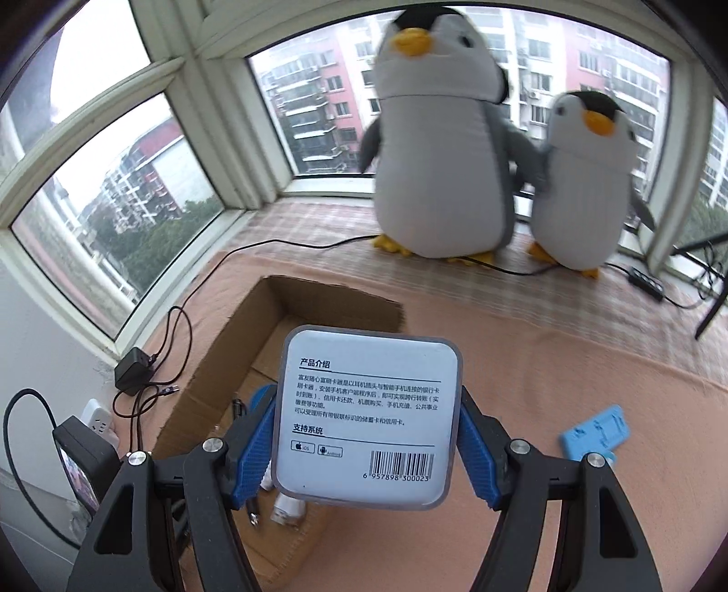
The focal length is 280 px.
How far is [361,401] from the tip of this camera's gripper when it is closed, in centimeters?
3.6

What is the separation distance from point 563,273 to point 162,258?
0.647 meters

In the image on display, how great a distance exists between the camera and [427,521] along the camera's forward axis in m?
0.175

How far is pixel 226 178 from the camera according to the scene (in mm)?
457

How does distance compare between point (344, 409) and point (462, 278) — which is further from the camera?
point (462, 278)

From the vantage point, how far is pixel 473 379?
0.239 metres

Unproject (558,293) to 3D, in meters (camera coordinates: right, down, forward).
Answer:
(0.223, -0.026, 0.268)

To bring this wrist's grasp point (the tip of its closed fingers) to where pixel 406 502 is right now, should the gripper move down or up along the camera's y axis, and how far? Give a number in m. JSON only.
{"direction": "down", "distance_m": 0.029}

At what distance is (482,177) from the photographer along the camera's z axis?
0.233 metres

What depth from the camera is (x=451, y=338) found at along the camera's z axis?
26.8cm

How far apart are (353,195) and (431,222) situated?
0.730 feet

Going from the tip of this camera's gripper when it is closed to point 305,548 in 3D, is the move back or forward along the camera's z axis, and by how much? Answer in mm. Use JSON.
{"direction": "forward", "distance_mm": 25}

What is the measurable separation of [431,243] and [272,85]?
0.404 metres

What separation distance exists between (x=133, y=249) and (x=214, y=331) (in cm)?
25.0

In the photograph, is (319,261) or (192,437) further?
(319,261)

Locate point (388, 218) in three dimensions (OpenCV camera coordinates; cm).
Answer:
(2.7, -11.5, 31.6)

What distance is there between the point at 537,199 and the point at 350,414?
30.0cm

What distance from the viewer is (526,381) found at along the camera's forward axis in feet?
0.733

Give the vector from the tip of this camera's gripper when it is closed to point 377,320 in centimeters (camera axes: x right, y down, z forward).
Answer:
(1.0, -3.3, 12.3)

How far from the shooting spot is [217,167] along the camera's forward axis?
0.433 meters

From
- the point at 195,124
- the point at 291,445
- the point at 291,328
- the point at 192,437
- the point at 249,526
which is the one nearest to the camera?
the point at 291,445

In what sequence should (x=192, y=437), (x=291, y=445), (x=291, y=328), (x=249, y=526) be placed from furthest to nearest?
(x=291, y=328) > (x=192, y=437) > (x=249, y=526) > (x=291, y=445)

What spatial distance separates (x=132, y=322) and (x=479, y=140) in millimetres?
574

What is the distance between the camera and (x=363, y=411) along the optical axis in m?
0.093

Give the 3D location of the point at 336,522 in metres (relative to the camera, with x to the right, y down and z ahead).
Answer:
(-0.024, 0.172, 0.188)

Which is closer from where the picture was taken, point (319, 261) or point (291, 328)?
point (291, 328)

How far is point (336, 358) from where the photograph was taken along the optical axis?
3.89 inches
